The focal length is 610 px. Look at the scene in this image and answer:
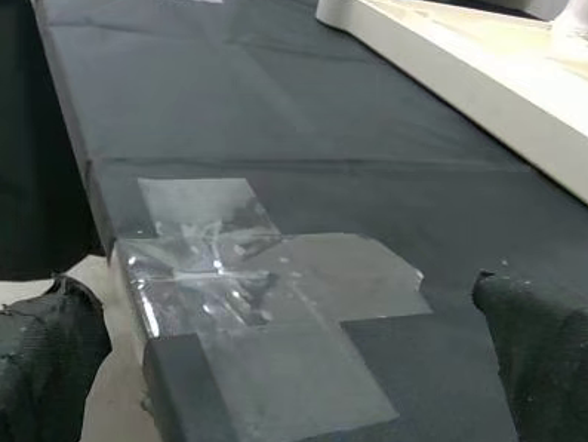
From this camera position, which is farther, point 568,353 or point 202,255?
point 202,255

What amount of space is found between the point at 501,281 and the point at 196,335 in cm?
12.5

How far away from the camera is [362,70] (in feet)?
1.727

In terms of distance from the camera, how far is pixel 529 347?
90 mm

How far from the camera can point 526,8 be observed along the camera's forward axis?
1.056 metres

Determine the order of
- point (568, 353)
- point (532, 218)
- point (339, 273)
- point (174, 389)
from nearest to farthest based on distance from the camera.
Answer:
point (568, 353)
point (174, 389)
point (339, 273)
point (532, 218)

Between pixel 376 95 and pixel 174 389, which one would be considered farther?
pixel 376 95

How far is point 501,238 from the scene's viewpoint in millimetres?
325

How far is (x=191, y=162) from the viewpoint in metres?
0.310

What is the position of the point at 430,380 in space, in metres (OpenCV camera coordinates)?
(0.047, 0.056, 0.213)

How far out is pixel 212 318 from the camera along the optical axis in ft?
0.700

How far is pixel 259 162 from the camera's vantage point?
0.329 metres

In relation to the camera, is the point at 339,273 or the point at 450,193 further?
the point at 450,193

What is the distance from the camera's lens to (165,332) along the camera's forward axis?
0.661ft

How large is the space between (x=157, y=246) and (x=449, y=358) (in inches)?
4.74

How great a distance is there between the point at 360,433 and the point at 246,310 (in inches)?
2.44

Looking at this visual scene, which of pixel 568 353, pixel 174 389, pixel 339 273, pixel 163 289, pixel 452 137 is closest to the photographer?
pixel 568 353

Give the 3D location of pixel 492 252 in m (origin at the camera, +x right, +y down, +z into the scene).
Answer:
(0.098, 0.016, 0.307)

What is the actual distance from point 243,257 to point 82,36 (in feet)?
0.874

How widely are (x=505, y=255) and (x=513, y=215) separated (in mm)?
52

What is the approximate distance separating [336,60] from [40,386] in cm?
49.2

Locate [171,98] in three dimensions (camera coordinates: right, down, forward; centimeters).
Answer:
(-7.6, -7.6, 37.4)

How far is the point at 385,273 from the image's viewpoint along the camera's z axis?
0.266m
